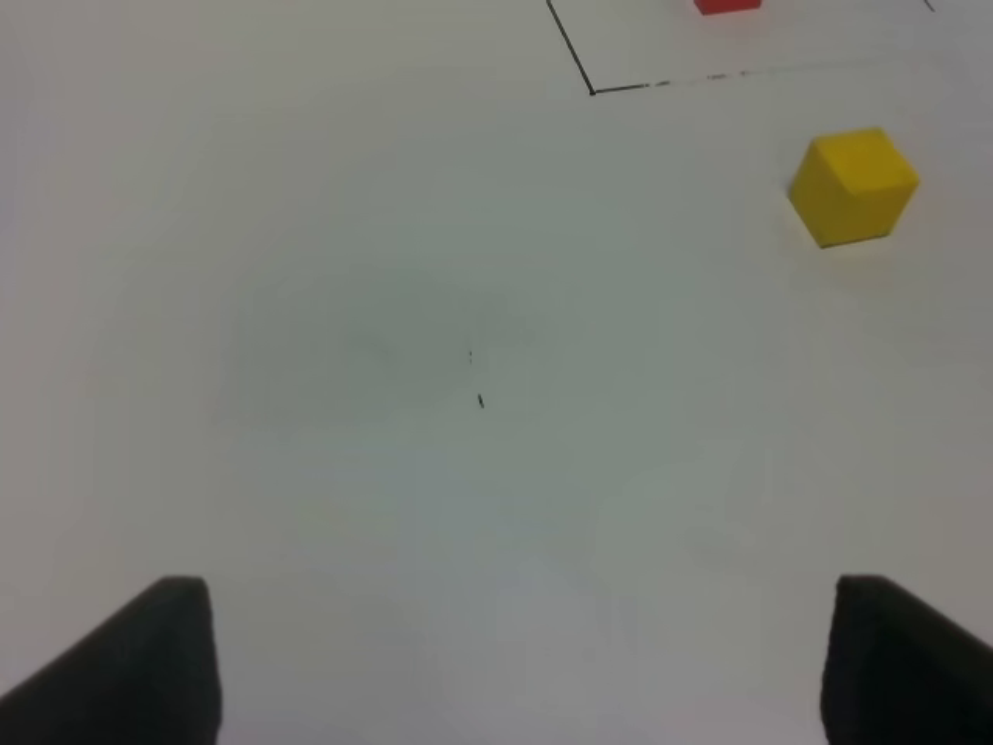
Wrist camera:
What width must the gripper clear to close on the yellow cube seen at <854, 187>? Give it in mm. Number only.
60
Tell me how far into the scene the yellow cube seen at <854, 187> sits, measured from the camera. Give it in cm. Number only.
44.3
